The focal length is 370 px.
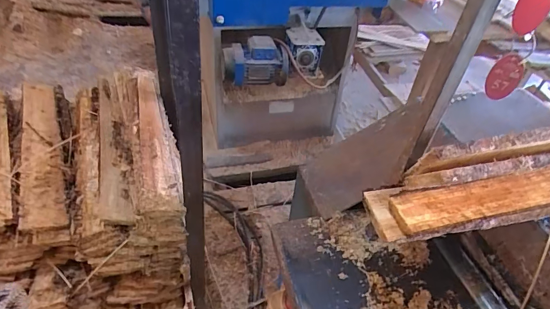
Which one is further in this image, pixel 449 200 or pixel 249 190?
pixel 249 190

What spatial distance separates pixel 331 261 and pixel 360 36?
1728 millimetres

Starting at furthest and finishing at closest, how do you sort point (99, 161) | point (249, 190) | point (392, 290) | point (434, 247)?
1. point (249, 190)
2. point (99, 161)
3. point (434, 247)
4. point (392, 290)

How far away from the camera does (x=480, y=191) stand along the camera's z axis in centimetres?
41.8

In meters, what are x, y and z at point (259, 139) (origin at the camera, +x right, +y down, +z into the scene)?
(-0.075, -0.078, 1.863)

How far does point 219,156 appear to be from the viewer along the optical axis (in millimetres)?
1765

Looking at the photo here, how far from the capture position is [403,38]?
2115mm

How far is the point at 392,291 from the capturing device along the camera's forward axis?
0.478m

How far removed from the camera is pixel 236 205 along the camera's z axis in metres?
1.657

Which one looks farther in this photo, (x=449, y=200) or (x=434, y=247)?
(x=434, y=247)

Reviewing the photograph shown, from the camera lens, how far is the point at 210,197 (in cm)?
165.9

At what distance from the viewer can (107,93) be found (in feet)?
3.385

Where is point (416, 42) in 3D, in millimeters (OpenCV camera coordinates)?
(859, -677, 2191)

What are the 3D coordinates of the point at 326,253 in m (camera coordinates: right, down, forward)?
(0.073, 0.142, 0.521)

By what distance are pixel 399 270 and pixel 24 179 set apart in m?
0.740

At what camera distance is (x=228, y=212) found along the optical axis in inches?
63.23

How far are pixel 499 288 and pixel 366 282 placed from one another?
0.190 metres

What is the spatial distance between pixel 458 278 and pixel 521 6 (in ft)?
1.166

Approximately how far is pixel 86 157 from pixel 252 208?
0.877 meters

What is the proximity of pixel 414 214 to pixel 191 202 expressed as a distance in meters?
0.450

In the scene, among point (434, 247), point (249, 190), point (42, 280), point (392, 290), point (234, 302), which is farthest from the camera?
point (249, 190)

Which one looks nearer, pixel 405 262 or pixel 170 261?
pixel 405 262

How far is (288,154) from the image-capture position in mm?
1762
